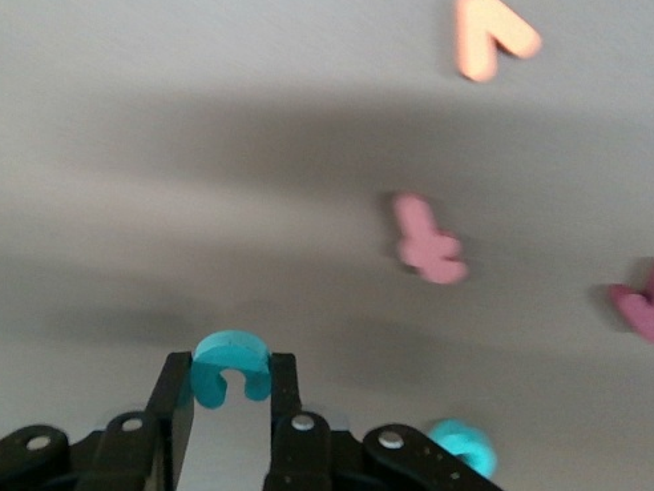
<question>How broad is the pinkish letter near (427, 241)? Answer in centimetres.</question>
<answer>1.7 centimetres</answer>
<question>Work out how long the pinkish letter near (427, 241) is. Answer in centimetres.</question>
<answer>3.4 centimetres</answer>
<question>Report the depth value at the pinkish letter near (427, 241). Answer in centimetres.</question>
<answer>17.2 centimetres</answer>
